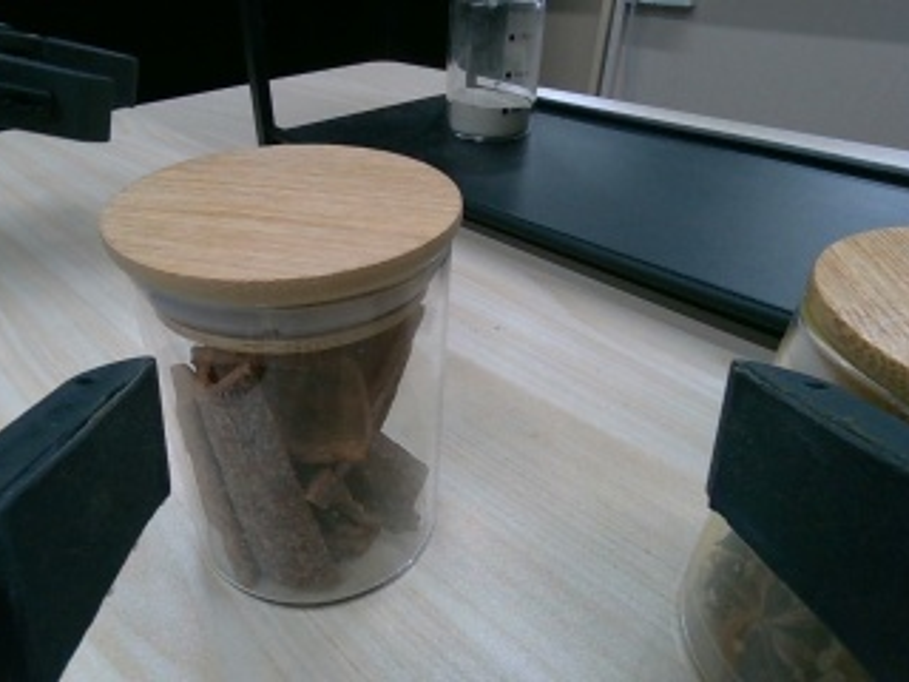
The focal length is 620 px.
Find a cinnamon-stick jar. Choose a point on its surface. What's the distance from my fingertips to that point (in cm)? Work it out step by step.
Where the fingertips would meet: pixel (428, 378), depth ≈ 11.2 cm
Cinnamon-stick jar: pixel (276, 245), depth ≈ 10.3 cm
Ahead = object depth − fingertip depth = 10.3 − 11.2 = -0.9 cm
Right of the fingertips ≈ -2.6 cm
Down from the fingertips ≈ -2.3 cm
Distance = √(ahead² + right² + down²) = √((-0.9)² + (-2.6)² + (-2.3)²) = 3.6 cm
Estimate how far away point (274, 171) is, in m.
0.133
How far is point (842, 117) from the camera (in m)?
1.355
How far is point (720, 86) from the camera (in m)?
1.503
